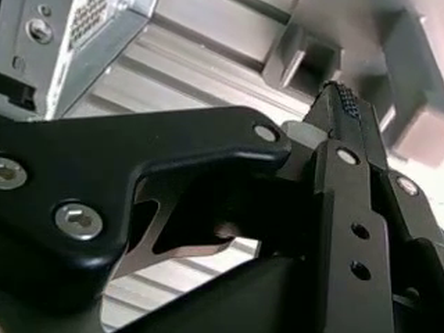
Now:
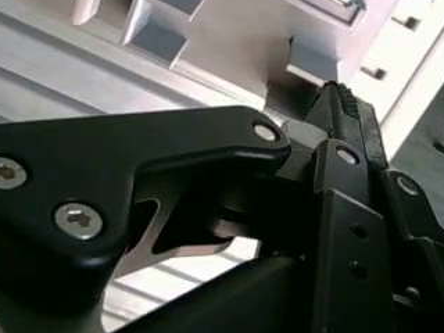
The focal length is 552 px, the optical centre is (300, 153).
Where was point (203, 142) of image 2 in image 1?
on the gripper
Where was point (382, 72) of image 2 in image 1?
out of view
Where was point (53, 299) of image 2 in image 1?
on the gripper
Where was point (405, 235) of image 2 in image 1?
on the gripper
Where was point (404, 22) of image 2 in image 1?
out of view
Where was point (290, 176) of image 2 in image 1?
on the gripper
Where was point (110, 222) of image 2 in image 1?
on the gripper
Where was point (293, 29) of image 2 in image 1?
out of view
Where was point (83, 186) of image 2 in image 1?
on the gripper
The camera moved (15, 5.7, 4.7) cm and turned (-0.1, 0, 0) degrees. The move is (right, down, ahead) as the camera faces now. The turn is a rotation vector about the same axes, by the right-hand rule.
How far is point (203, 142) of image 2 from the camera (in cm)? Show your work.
Match in image 1: it moves with the camera, so can't triangulate
Estimated depth ≈ 10.4 cm
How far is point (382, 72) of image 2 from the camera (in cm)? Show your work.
Match in image 1: out of view, so can't triangulate
Estimated depth ≈ 37.5 cm
